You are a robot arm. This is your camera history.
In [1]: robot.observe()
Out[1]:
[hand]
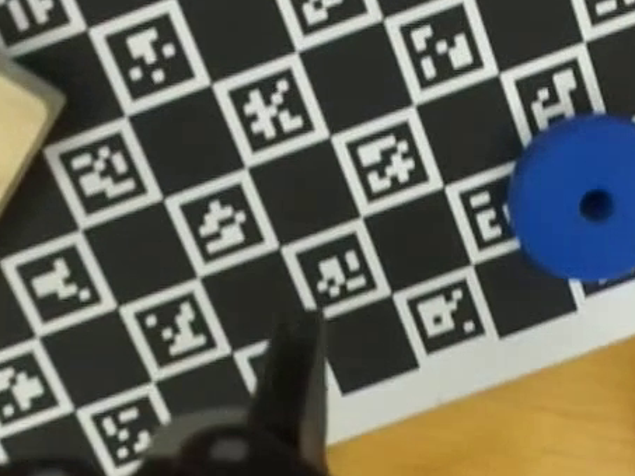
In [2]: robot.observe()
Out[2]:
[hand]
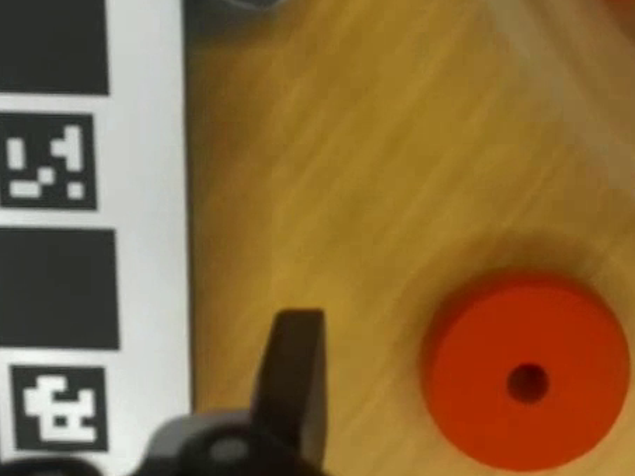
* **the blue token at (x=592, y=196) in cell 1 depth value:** 9.0 inches
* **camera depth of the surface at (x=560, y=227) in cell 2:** 7.1 inches
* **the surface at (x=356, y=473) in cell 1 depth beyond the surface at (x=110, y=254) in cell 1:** 1.6 inches
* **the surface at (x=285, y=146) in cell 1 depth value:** 9.1 inches
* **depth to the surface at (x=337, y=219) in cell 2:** 7.1 inches
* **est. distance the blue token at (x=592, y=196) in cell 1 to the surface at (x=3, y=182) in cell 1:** 5.0 inches
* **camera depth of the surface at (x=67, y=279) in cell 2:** 6.4 inches
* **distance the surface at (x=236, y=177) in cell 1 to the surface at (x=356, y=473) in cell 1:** 3.8 inches
